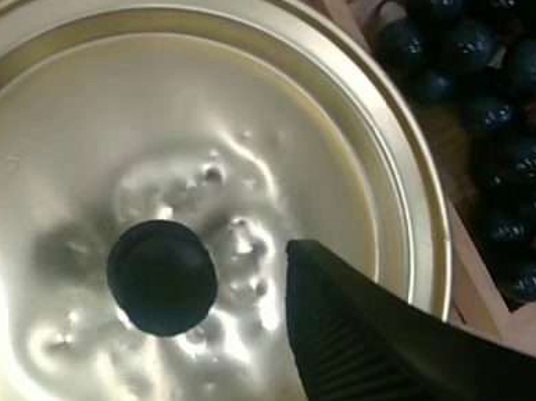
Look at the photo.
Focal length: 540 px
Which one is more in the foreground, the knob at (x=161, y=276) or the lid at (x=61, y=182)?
Should be the knob.

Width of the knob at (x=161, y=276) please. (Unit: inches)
Roughly 1.0 in.

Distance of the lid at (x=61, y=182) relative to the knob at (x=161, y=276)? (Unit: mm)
Just about 44 mm.

